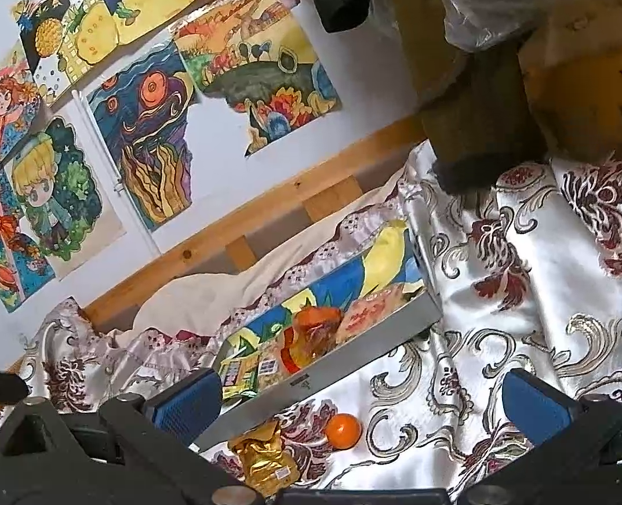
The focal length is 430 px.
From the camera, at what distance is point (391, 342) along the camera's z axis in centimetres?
43.5

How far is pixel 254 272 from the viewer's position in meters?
0.85

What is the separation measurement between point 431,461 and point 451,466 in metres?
0.01

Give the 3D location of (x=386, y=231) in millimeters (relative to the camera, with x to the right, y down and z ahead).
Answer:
(113, -33, 648)

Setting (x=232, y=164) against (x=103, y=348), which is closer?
(x=103, y=348)

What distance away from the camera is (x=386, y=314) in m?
0.45

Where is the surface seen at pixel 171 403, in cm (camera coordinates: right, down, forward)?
(-3.7, 3.8, 10.3)

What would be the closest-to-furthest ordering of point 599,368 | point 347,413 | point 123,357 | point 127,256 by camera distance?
point 599,368 → point 347,413 → point 123,357 → point 127,256

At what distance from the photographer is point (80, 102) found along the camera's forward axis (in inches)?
35.69

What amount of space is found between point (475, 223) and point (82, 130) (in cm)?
91.4

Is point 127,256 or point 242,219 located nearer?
point 242,219

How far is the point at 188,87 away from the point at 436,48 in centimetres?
63.6

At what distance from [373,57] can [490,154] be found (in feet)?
1.69

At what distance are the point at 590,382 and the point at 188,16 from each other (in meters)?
1.00

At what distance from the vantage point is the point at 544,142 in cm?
47.5

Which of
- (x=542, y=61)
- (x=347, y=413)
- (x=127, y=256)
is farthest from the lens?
(x=127, y=256)

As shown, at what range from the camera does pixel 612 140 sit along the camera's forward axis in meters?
0.37

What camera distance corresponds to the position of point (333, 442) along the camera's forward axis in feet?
1.22

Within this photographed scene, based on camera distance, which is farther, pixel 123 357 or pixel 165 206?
pixel 165 206

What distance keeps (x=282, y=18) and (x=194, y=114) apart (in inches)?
11.26

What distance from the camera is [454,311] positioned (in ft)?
1.44

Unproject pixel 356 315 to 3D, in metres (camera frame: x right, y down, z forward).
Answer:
(0.052, 0.073, 0.494)

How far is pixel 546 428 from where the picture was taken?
0.09 meters
